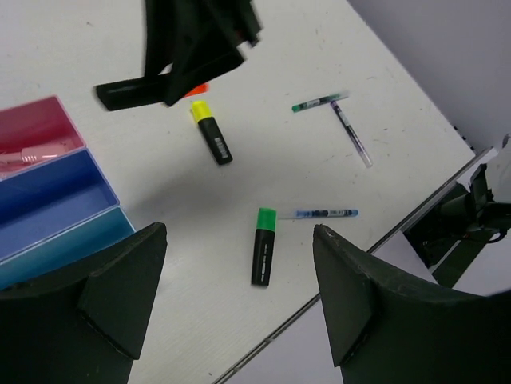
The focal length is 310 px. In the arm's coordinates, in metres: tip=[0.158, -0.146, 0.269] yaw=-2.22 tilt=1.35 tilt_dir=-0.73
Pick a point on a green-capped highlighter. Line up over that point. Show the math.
Green-capped highlighter: at (263, 246)
Going straight down, the gripper lands at: (169, 300)
Gap right in the picture ≈ 0.112 m
Gap up in the picture ≈ 0.071 m
Picture right, in the arm's axes = (cos(yaw), sin(yaw)) = (cos(-2.22), sin(-2.22)) = (-0.605, -0.797)
Picture up, in the arm's axes = (-sin(yaw), cos(yaw)) = (0.797, -0.605)
Move = gap right × picture right + gap up × picture up = 0.112 × (-0.605, -0.797) + 0.071 × (0.797, -0.605) = (-0.011, -0.132) m
New position = tip + move = (0.158, -0.146) + (-0.011, -0.132) = (0.147, -0.278) m
Distance to move = √((-0.011)² + (-0.132)²) = 0.132 m
Already lined up (within 0.02 m)? 0.132 ≥ 0.02, so no
